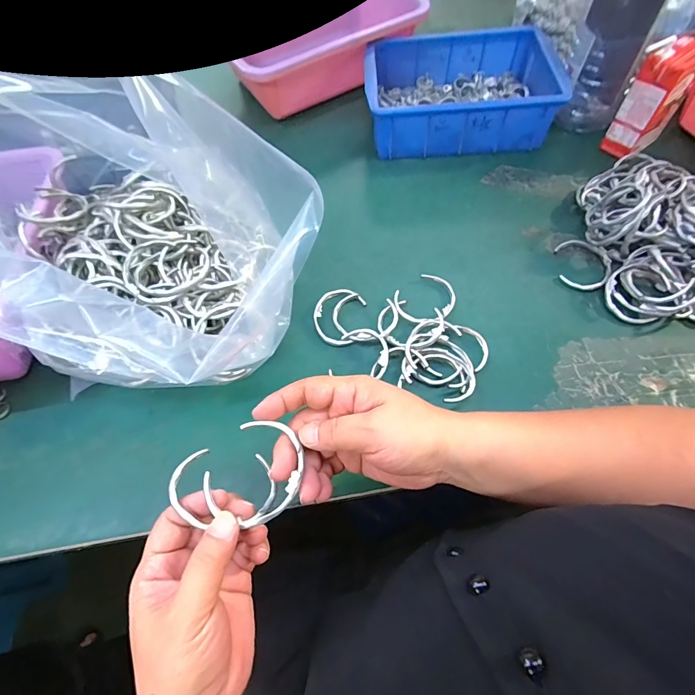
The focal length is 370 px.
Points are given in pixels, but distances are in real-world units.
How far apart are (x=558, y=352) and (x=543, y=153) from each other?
0.297 m

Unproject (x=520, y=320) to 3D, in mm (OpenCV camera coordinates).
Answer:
(176, -27, 378)

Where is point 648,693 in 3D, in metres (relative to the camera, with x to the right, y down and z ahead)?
(0.104, 0.119, 0.128)

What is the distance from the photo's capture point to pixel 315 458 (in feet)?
0.836

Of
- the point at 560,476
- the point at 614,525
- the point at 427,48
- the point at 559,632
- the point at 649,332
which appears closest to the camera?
the point at 559,632

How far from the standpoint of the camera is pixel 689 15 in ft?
1.721

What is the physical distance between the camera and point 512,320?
14.92 inches

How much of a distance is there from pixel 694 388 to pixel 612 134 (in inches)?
12.92

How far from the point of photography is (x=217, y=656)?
196mm

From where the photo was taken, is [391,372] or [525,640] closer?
[525,640]

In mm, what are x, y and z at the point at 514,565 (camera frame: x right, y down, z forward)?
(87, 113, 192)

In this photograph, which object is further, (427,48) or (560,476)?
(427,48)

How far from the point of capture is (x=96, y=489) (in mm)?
329

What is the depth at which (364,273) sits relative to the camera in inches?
16.75

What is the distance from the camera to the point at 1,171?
0.406 m

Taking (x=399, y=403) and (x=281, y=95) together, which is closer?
(x=399, y=403)

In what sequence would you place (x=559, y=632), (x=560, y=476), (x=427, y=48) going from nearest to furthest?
(x=559, y=632), (x=560, y=476), (x=427, y=48)

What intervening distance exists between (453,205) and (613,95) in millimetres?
248

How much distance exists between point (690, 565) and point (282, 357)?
32.5cm

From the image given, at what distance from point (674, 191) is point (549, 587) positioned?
1.401ft

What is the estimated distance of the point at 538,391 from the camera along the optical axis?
34.9 cm

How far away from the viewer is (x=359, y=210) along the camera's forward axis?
480mm

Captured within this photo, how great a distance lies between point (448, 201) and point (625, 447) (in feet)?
1.128
